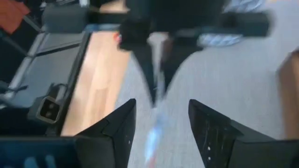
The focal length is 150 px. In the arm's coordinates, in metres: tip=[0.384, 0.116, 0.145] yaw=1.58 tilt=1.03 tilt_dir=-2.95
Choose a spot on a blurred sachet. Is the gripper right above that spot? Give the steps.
Blurred sachet: pixel (152, 142)
Where the gripper would land: (185, 153)
Offset right in the picture ≈ -0.050 m
Offset up in the picture ≈ 0.020 m
Picture right, in the arm's axes = (cos(yaw), sin(yaw)) = (cos(1.58), sin(1.58)) = (-0.009, 1.000)
Picture up, in the arm's axes = (-sin(yaw), cos(yaw)) = (-1.000, -0.009)
Move = offset right × picture right + offset up × picture up = -0.050 × (-0.009, 1.000) + 0.020 × (-1.000, -0.009) = (-0.020, -0.050) m
Target = tip + move = (0.384, 0.116) + (-0.020, -0.050) = (0.364, 0.066) m
Length of the move = √((-0.020)² + (-0.050)²) = 0.054 m
Lined up (within 0.02 m)? 0.054 ≥ 0.02, so no
